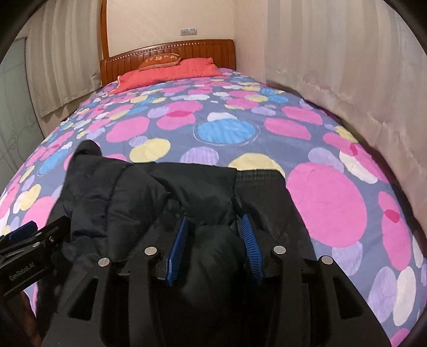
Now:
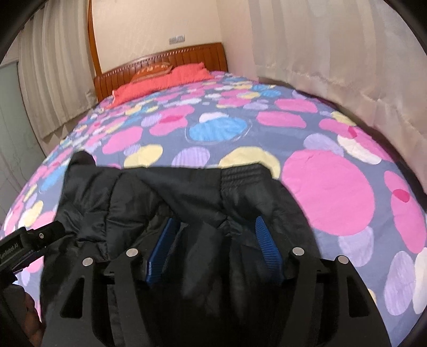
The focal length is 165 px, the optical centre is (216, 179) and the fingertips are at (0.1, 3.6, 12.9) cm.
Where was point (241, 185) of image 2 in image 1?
[255, 188]
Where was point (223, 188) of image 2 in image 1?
[236, 189]
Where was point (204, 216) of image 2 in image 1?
[214, 215]
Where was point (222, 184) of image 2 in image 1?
[235, 185]
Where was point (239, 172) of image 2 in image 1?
[255, 175]
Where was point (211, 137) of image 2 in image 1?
[220, 139]
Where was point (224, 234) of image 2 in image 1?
[235, 235]
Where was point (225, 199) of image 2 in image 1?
[237, 201]
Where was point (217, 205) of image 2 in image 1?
[228, 206]
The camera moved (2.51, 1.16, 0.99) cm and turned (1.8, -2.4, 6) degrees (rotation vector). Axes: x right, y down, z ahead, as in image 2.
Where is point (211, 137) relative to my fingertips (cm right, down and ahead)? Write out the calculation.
Same point in image 1: (220, 139)
Lens distortion: small
Corrected for the turn = (220, 139) rotated by (-1.8, 2.4, -6) degrees = (223, 144)
Disparity in x = 223 - 211 = 12 px
Pixels from centre = 223 - 216 = 7 px
Depth = (focal length × move right - pixels from centre × move ahead) / disparity = (165 × 2.51 - 7 × 0.99) / 12 = (414.15 - 6.93) / 12 = 407.22 / 12 = 33.9 cm
Right of the camera ≈ -1.0 cm
Down from the camera ≈ -8.8 cm
Offset = (right, down, depth) - fingertips = (-1.0, -8.8, 33.9) - (0.1, 3.6, 12.9) = (-1.1, -12.4, 21.0) cm
Would closing now pinch that exact spot? no
